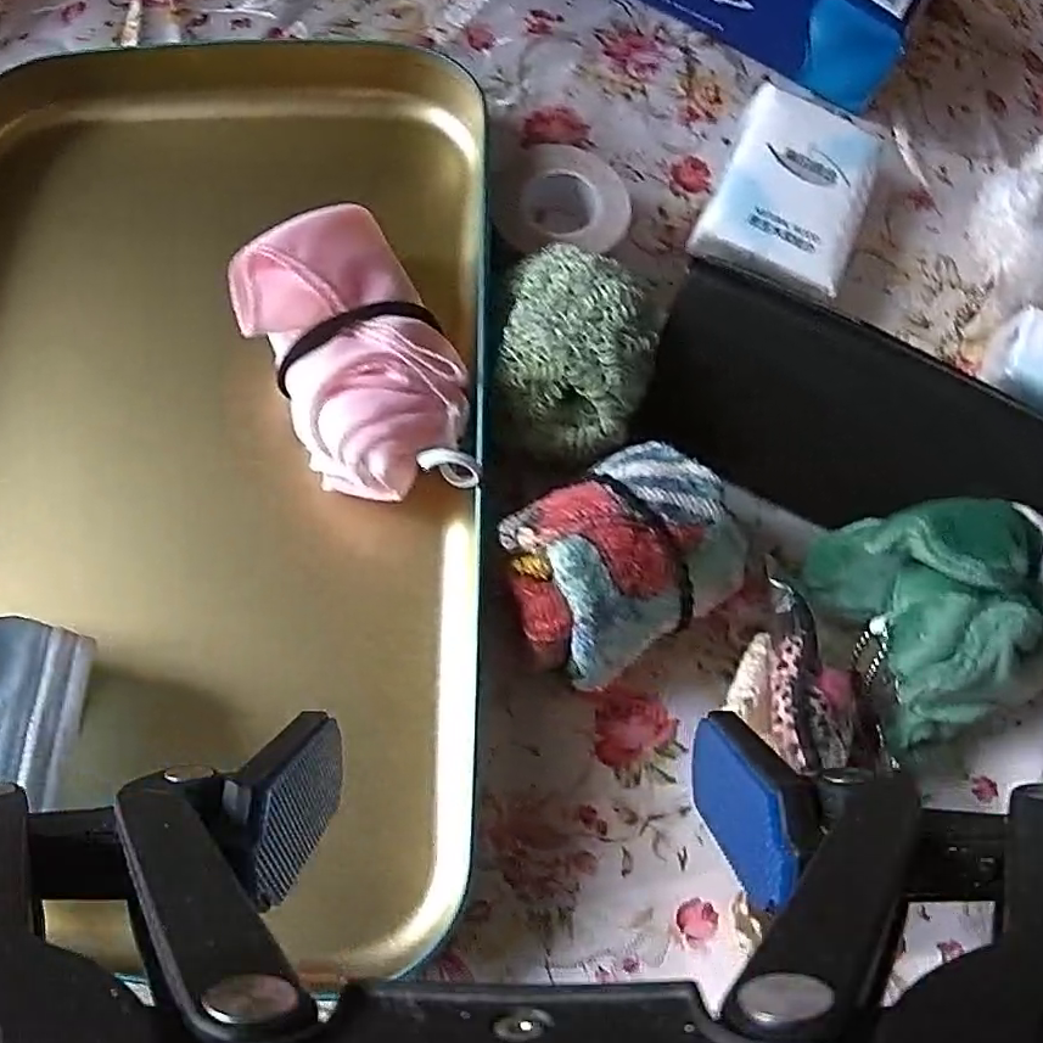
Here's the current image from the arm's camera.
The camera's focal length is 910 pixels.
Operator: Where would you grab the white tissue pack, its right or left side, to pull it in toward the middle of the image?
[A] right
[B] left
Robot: [B]
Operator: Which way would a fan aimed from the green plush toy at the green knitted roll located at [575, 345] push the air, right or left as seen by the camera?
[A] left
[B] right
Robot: [A]
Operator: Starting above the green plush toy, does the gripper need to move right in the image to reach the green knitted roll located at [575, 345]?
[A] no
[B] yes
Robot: [A]
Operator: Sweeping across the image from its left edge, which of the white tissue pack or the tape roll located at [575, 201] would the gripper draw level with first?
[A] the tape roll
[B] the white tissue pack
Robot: [A]
